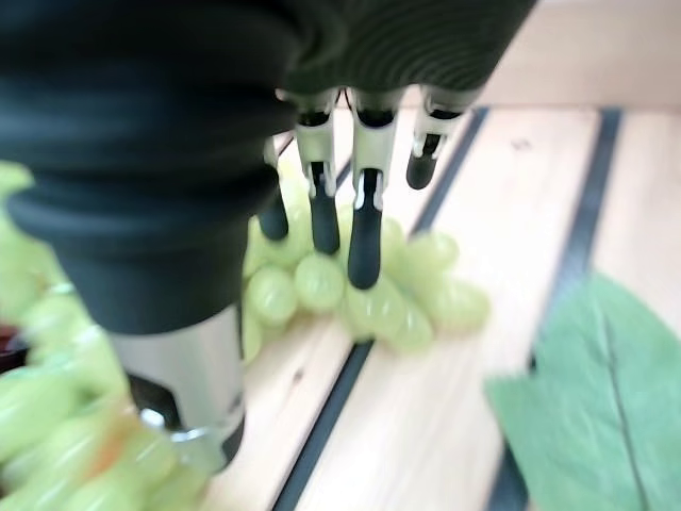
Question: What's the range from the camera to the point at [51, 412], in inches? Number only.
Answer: 4.8

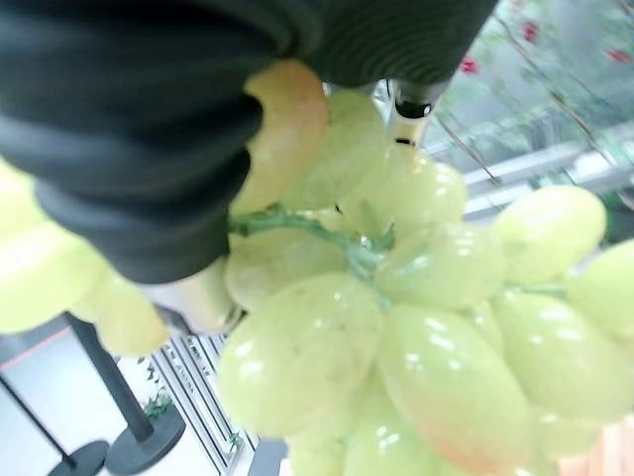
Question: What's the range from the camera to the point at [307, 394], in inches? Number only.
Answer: 2.7

